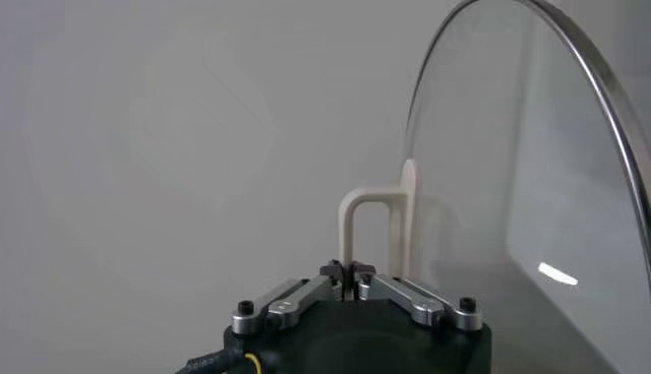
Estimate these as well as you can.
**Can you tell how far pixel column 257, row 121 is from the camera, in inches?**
About 22.2 in

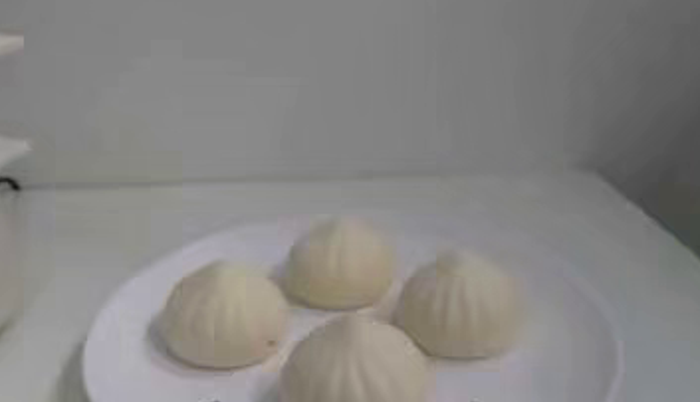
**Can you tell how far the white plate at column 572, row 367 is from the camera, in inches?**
About 14.7 in

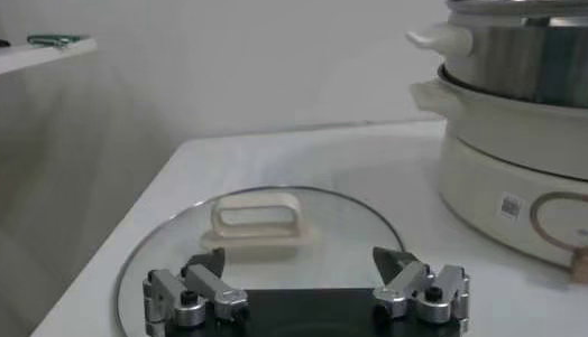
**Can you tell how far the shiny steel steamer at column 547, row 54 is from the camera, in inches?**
About 10.7 in

